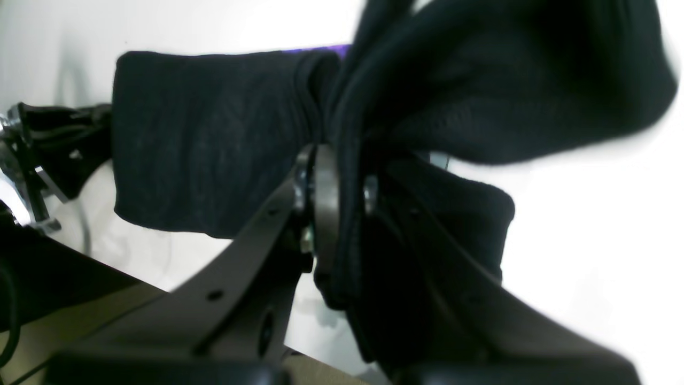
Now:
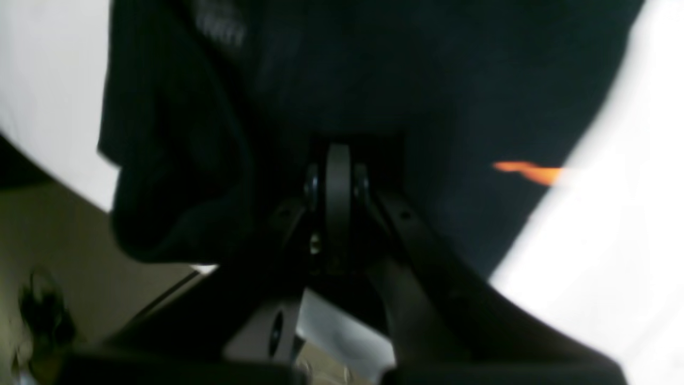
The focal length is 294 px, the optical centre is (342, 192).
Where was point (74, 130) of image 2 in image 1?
[91, 220]
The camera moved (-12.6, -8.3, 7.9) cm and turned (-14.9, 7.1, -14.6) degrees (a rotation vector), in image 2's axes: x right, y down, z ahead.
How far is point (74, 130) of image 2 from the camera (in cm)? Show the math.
Same point in image 1: (91, 220)
Lens distortion: small
With the camera's turn undone = (91, 220) rotated by (14.9, -7.1, 14.6) degrees = (19, 61)
Disparity in y = 61 - 130 = -69 px
Pixels from centre = 61 - 192 = -131 px
Depth = (focal length * move down - pixels from centre * move ahead) / disparity = (294 * (-8.3) - (-131) * 7.9) / (-69) = (-2440.2 - (-1034.9)) / (-69) = -1405.3 / (-69) = 20.4 cm
